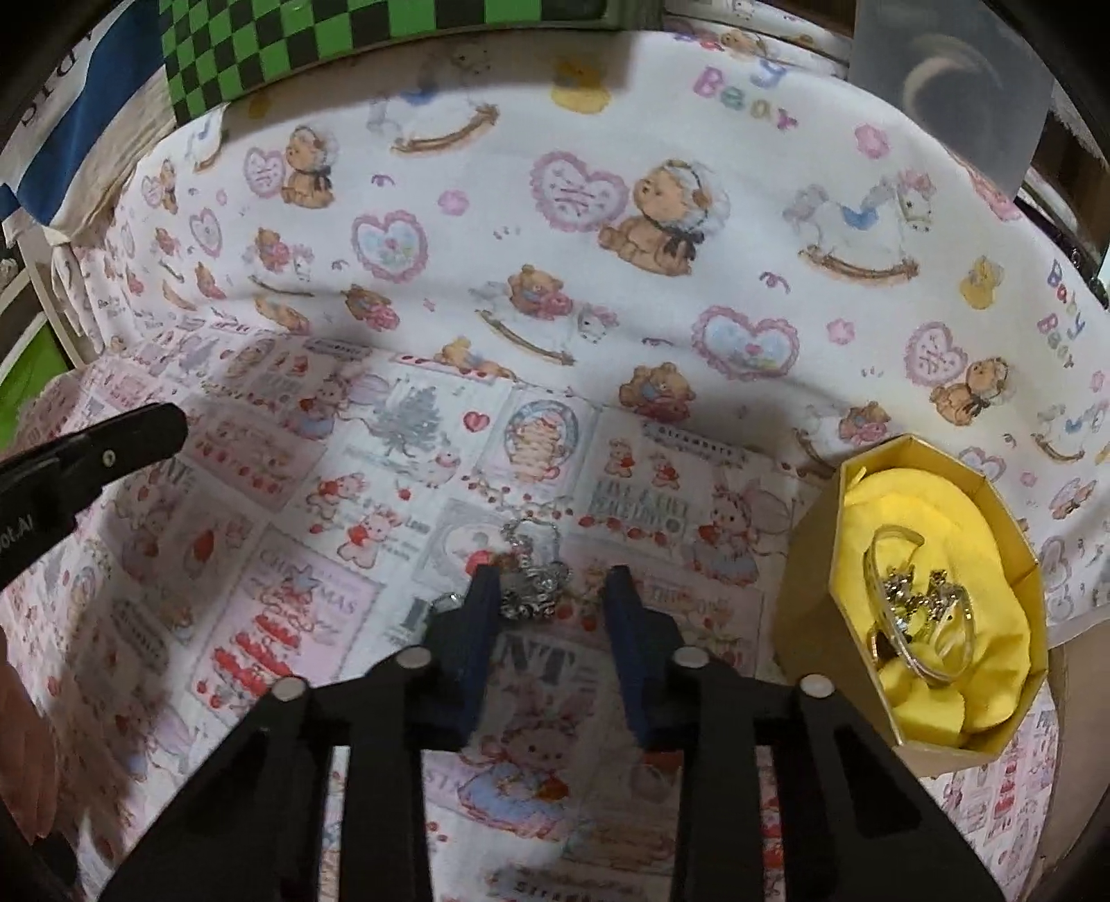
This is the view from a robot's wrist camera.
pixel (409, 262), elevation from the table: 5.3 centimeters
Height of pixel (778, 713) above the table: 4.9 centimeters
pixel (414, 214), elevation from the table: 7.3 centimeters
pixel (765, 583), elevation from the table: 0.0 centimeters
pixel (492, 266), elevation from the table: 5.5 centimeters
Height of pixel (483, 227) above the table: 7.0 centimeters
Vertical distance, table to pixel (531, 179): 8.8 centimeters
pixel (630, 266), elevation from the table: 6.4 centimeters
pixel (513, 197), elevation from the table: 8.2 centimeters
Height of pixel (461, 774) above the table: 0.0 centimeters
